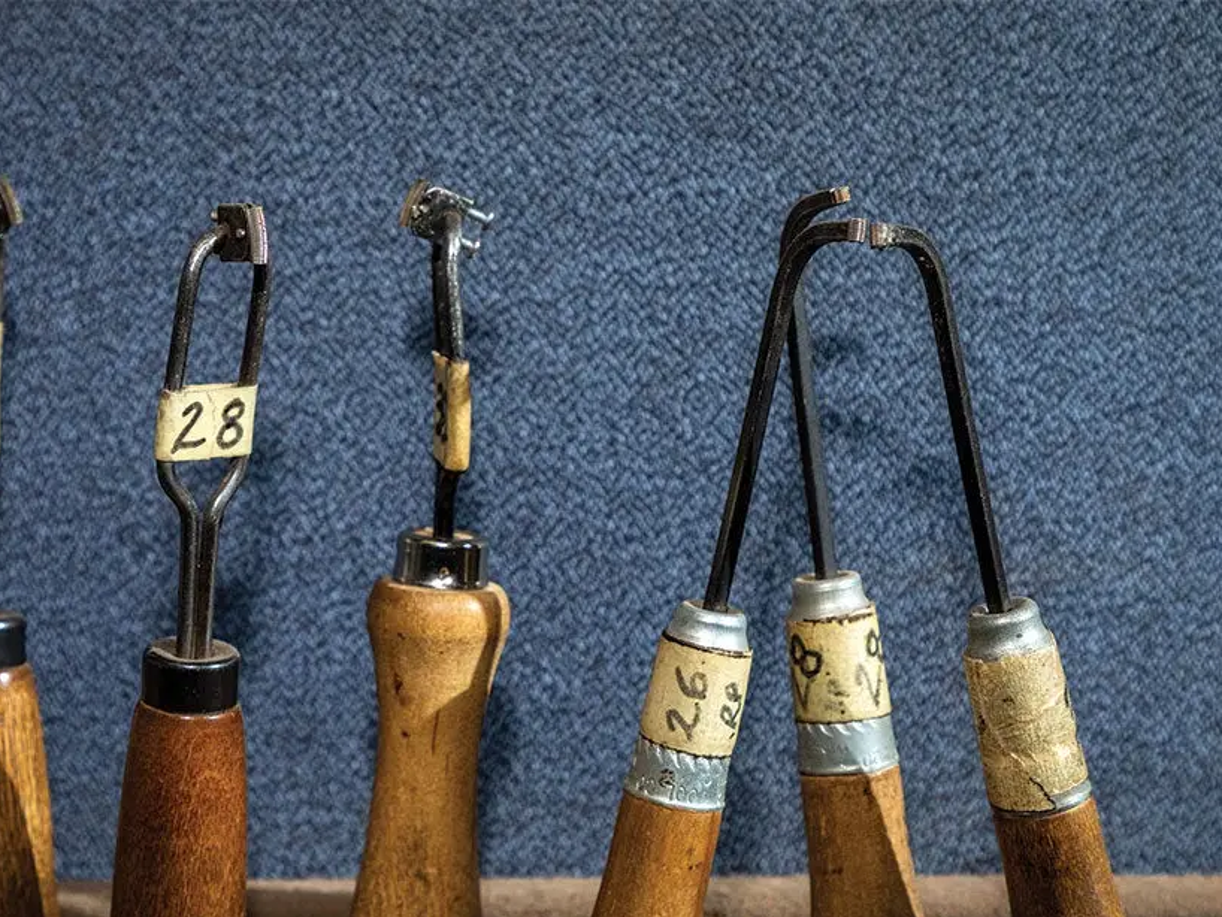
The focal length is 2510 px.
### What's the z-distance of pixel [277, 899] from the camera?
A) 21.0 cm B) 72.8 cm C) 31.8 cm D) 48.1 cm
B

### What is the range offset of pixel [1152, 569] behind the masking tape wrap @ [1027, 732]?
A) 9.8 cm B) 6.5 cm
A

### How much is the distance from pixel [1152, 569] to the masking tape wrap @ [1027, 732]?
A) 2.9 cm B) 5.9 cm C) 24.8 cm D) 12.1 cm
D

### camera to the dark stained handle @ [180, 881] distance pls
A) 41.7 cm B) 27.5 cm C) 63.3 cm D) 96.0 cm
C

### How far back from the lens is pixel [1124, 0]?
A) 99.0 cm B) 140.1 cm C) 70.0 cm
C

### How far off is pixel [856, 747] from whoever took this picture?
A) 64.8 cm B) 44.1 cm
A

